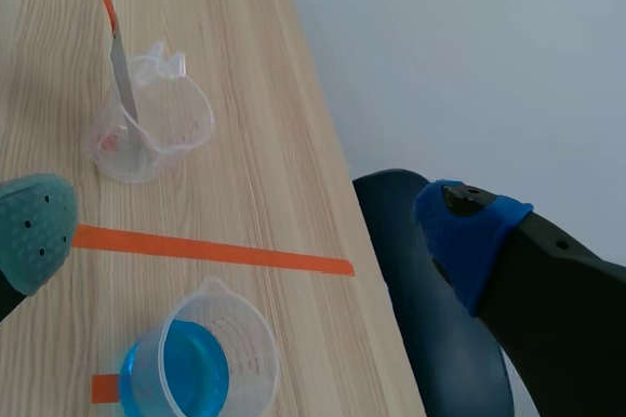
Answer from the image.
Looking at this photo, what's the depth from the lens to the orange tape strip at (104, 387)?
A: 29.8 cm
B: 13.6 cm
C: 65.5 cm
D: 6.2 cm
A
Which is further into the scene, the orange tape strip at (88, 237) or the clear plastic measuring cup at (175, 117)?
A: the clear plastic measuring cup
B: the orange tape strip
A
